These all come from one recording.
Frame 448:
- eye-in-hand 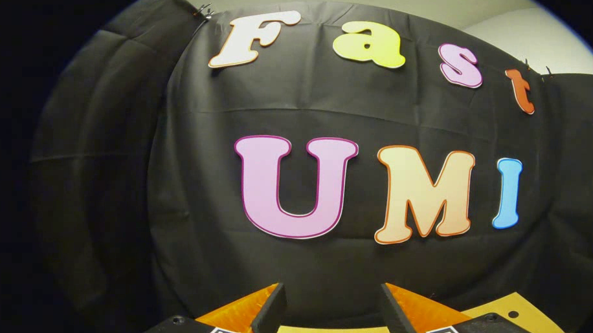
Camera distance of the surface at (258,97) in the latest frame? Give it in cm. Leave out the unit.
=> 51
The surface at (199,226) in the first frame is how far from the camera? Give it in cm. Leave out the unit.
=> 53
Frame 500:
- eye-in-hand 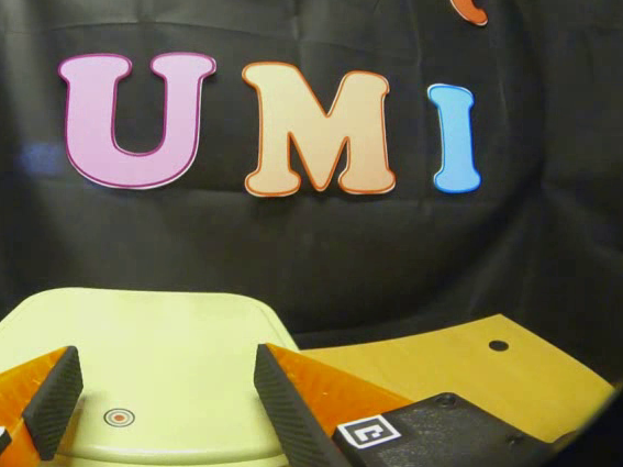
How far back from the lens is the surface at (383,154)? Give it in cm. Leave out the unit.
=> 71
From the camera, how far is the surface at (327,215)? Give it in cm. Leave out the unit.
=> 70
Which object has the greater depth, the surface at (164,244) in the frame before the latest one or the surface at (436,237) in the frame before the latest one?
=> surface at (164,244) in the frame before the latest one
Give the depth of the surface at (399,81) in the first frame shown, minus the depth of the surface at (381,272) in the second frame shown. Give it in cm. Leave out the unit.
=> -30
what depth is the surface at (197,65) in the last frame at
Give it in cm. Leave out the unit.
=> 54
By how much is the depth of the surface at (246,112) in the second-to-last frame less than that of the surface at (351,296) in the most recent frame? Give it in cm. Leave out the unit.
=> 27
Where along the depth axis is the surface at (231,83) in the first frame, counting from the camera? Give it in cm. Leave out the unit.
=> 52
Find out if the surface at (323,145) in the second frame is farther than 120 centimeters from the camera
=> No.
